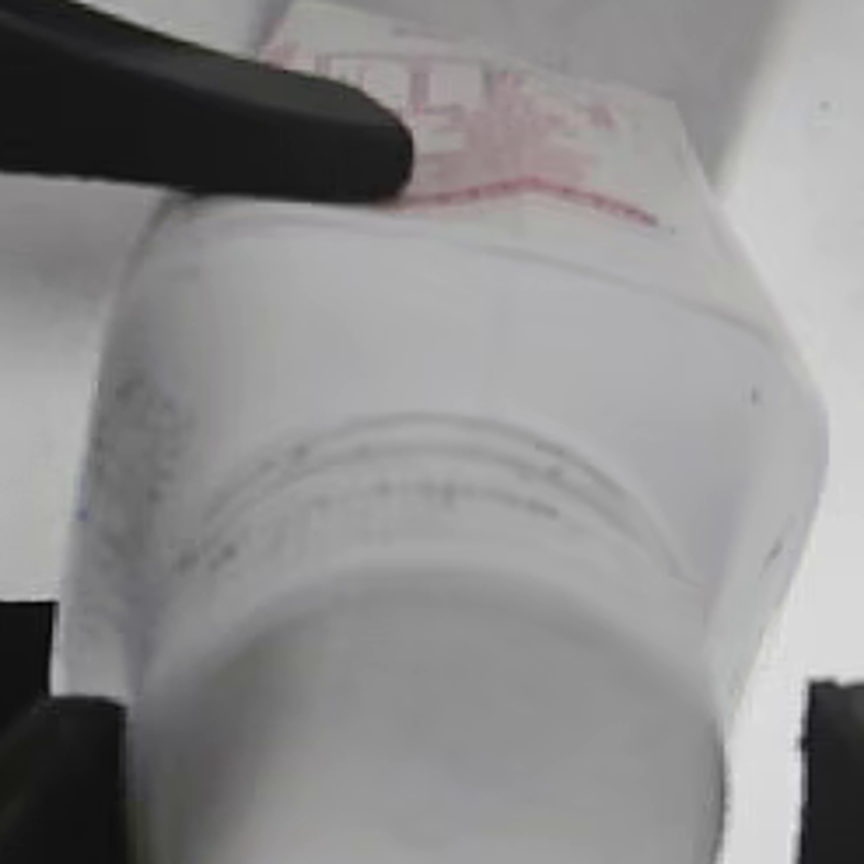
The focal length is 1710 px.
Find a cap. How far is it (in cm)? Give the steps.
Location: (432, 806)
Edge pixels: (134, 808), (722, 808)
Apparent size = 722 − 134 = 588 px
Physical size ≈ 3.7 cm
Depth = focal length × physical size / apparent size = 1710 × 3.7 / 588 = 10.8 cm
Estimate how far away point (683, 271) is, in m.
0.14
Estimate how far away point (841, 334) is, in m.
0.23
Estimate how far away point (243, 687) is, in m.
0.10
